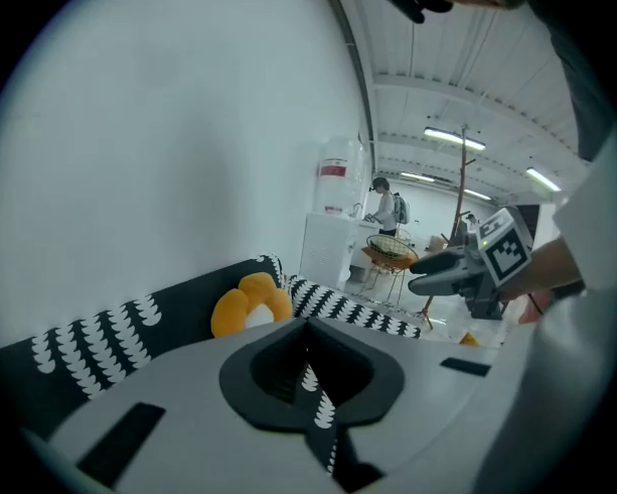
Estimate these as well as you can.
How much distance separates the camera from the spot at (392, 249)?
124.1 centimeters

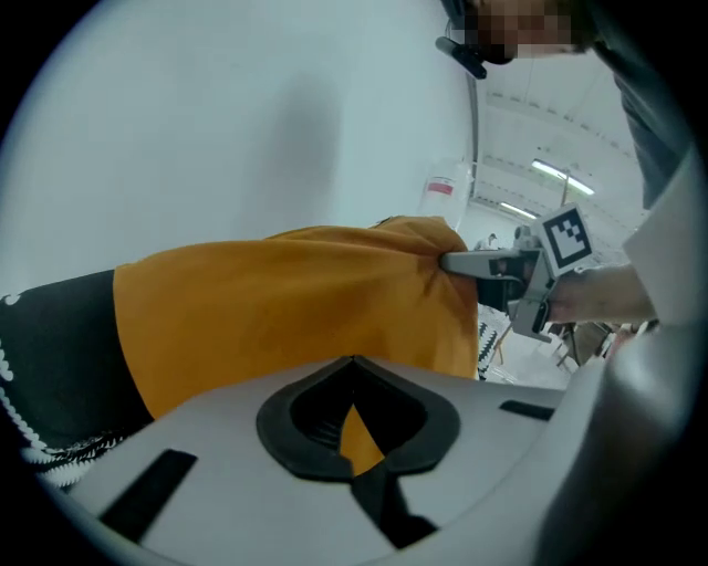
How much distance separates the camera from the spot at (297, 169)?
35.1 centimeters

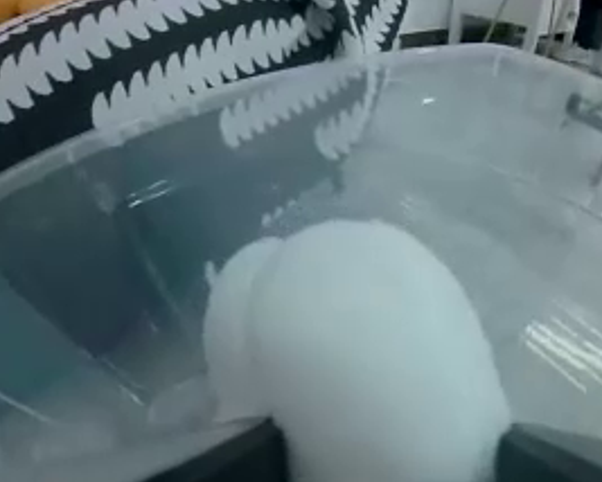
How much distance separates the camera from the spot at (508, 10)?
122.0 centimeters

